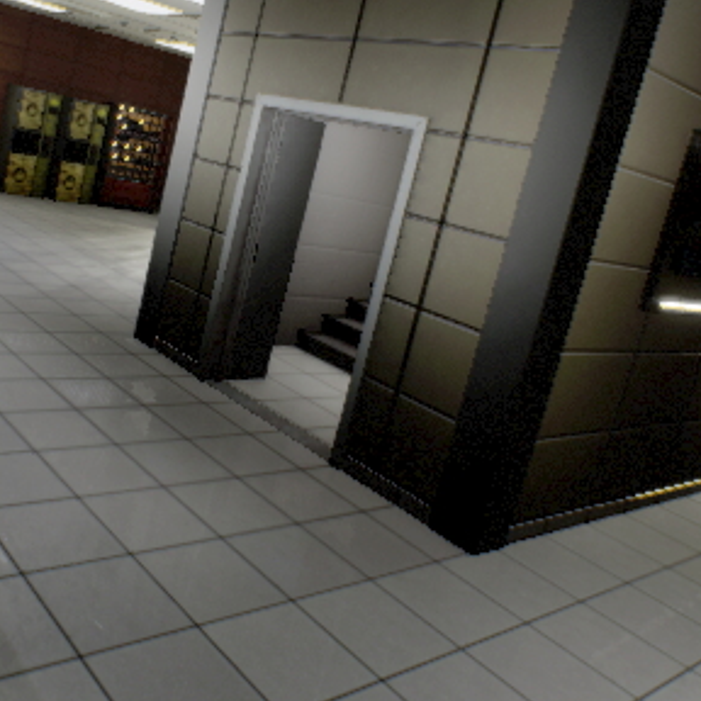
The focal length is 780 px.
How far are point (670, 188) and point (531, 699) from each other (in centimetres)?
286

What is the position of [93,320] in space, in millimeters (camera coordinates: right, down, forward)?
(-2303, -284, 6649)

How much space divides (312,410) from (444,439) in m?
1.64

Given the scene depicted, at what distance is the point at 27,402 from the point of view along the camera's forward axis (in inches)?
178

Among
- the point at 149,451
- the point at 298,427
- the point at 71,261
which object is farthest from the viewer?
the point at 71,261

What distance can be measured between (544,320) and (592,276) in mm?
486

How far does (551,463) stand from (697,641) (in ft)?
3.37

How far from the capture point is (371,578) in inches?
151

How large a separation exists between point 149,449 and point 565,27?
314 cm

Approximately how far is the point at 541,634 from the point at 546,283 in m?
1.59

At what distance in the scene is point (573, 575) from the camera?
4.52 meters

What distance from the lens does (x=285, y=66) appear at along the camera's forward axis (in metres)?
5.29

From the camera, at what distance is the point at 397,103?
15.3 feet

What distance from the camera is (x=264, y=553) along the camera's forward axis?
3723 mm

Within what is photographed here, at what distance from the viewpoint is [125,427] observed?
4621mm

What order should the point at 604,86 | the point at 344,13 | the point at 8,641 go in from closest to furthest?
the point at 8,641, the point at 604,86, the point at 344,13

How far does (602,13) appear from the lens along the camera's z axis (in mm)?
3833

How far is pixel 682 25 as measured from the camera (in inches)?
166

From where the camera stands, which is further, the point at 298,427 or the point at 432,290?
the point at 298,427

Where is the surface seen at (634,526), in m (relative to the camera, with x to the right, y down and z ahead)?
(1.71, 1.05, 5.50)

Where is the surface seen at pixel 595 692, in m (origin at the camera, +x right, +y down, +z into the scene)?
(0.91, 1.32, 3.52)

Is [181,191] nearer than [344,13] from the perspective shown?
No

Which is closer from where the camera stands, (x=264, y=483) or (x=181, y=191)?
(x=264, y=483)
